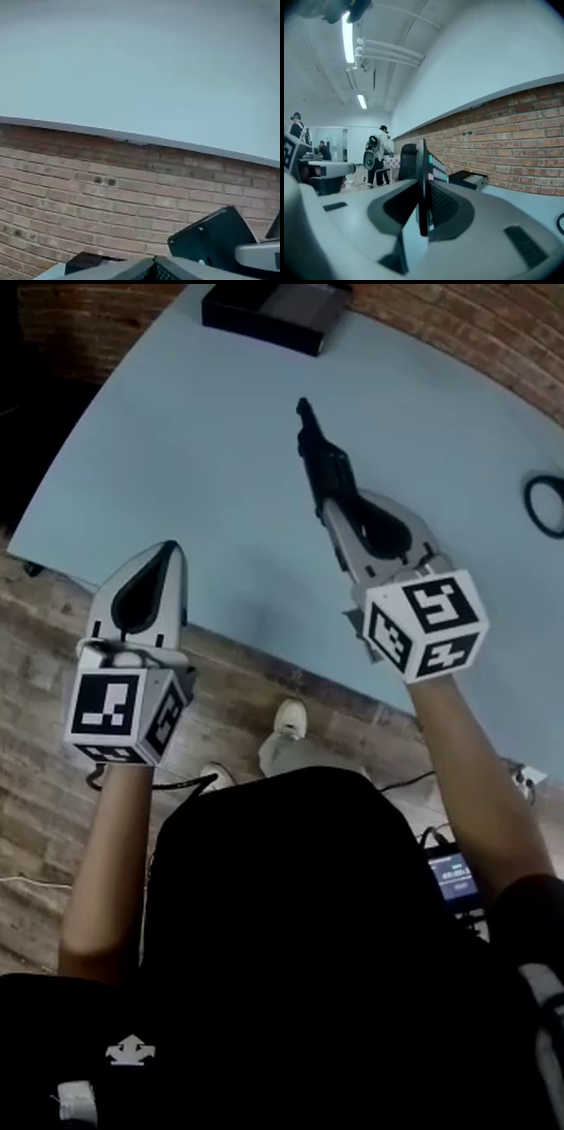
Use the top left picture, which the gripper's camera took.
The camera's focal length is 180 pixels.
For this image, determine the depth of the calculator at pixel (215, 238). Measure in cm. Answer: 20.5 centimeters
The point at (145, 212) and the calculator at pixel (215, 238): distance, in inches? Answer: 25.7 inches
